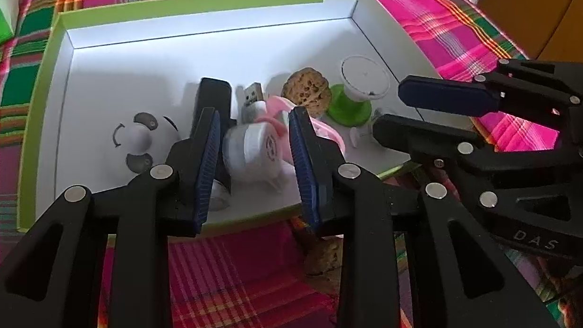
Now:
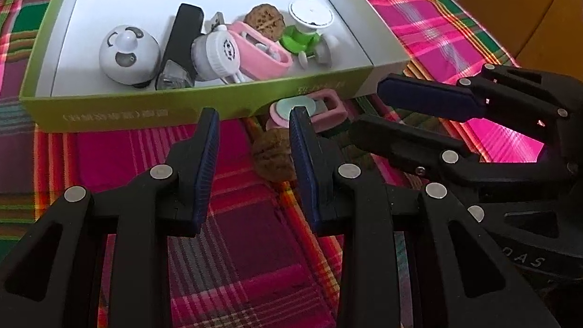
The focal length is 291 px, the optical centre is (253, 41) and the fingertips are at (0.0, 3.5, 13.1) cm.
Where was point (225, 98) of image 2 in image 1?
[269, 212]
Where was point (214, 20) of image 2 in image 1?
[249, 92]
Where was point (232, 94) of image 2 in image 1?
[278, 208]
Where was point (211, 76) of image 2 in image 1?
[249, 180]
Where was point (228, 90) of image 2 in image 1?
[272, 203]
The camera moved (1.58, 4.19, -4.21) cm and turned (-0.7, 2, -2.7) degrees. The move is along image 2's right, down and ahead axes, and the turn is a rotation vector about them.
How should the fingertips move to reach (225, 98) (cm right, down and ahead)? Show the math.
Same point in image 1: (269, 212)
Lens distortion: too large to triangulate
Depth ≈ 14.7 cm
Right of the camera = (x - centre x) * depth / focal length = (225 - 253) * 14.7 / 291 = -1.4 cm
Down from the camera = (y - centre y) * depth / focal length = (98 - 41) * 14.7 / 291 = 2.9 cm
From the fingertips = (right, down, depth) - fingertips = (-1.4, 2.9, 14.7) - (0.0, 3.5, 13.1) = (-1.4, -0.6, 1.6) cm
If I closed now, would that point be between the fingertips? no
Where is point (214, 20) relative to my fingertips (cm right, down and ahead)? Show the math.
Same point in image 1: (249, 92)
Lens distortion: small
Without the rotation = (249, 92) rotated by (0.7, -2, 2.7) degrees = (237, 88)
Parallax in y = 88 - 20 = 68 px
Pixels from centre = 88 - 41 = 47 px
Depth = (focal length * move down - pixels from centre * move ahead) / parallax = (291 * 4.19 - 47 * (-4.21)) / 68 = (1219.29 - (-197.87)) / 68 = 1417.16 / 68 = 20.8 cm
Right of the camera = (x - centre x) * depth / focal length = (214 - 253) * 20.8 / 291 = -2.8 cm
Down from the camera = (y - centre y) * depth / focal length = (20 - 41) * 20.8 / 291 = -1.5 cm
From the fingertips = (right, down, depth) - fingertips = (-2.8, -1.5, 20.8) - (0.0, 3.5, 13.1) = (-2.8, -5.0, 7.7) cm
If I closed now, would that point be between the fingertips? no
